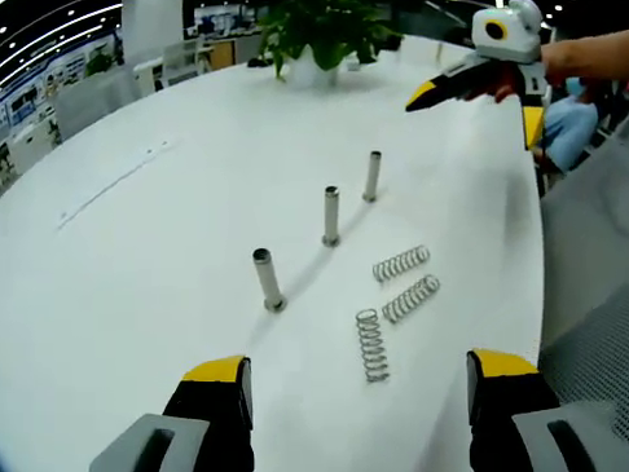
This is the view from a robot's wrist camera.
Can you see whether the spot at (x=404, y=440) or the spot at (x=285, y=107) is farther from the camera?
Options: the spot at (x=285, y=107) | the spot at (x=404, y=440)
the spot at (x=285, y=107)
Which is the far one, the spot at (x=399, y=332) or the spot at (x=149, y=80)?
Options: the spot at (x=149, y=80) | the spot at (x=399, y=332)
the spot at (x=149, y=80)
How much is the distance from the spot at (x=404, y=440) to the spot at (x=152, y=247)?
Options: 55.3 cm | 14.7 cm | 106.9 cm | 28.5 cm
28.5 cm
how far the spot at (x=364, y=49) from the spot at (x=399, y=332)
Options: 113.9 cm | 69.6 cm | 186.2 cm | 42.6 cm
69.6 cm
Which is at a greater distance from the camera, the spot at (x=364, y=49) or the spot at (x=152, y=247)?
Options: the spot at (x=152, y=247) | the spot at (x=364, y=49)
the spot at (x=364, y=49)
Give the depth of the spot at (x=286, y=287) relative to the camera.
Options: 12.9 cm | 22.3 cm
22.3 cm
